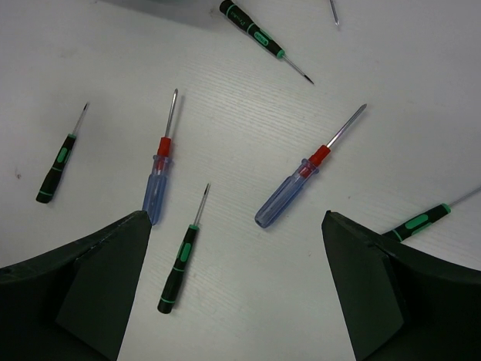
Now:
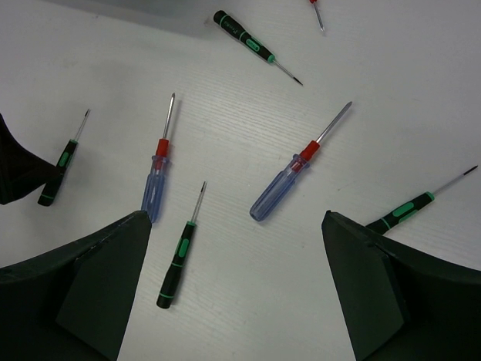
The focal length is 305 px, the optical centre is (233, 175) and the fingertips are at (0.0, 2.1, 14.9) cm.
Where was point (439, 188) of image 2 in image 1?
[457, 200]
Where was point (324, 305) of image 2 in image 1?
[328, 316]
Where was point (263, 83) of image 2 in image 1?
[271, 80]
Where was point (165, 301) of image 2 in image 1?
[166, 306]
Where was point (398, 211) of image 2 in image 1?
[411, 223]
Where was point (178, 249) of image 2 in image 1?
[180, 253]
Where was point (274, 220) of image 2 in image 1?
[280, 227]
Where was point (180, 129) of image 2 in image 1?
[183, 127]
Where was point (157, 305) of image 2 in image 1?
[158, 310]
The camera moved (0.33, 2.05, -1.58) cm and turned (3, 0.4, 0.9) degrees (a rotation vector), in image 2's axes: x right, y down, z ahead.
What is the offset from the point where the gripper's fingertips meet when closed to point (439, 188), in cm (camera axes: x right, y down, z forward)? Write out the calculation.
Same point in image 1: (457, 200)
Lens distortion: small
Without the rotation = (457, 200) rotated by (-3, -0.4, -0.9) degrees = (455, 212)
Shift in y = 212 - 188 = 24 px
Pixels from centre = 212 - 175 = 37 px
Depth = (focal length * move down - pixels from centre * move ahead) / shift = (305 * 2.05 - 37 * (-1.58)) / 24 = (625.25 - (-58.46)) / 24 = 683.71 / 24 = 28.5 cm
Right of the camera ≈ 19.5 cm
Down from the camera ≈ 1.3 cm
Offset = (right, down, depth) - fingertips = (19.5, 1.3, 28.5) - (0.0, 2.1, 14.9) = (19.5, -0.8, 13.6) cm
Between the fingers? no
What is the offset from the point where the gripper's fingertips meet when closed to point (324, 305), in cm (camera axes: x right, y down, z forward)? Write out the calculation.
Same point in image 1: (328, 316)
Lens distortion: small
Without the rotation = (328, 316) rotated by (-3, -0.4, -0.9) degrees = (330, 334)
Shift in y = 334 - 305 = 29 px
Pixels from centre = 334 - 175 = 159 px
Depth = (focal length * move down - pixels from centre * move ahead) / shift = (305 * 2.05 - 159 * (-1.58)) / 29 = (625.25 - (-251.22)) / 29 = 876.47 / 29 = 30.2 cm
Right of the camera = (x - centre x) * depth / focal length = (324 - 233) * 30.2 / 305 = 9.0 cm
Down from the camera = (y - centre y) * depth / focal length = (305 - 175) * 30.2 / 305 = 12.9 cm
Offset = (right, down, depth) - fingertips = (9.0, 12.9, 30.2) - (0.0, 2.1, 14.9) = (9.0, 10.8, 15.3) cm
Between the fingers? no
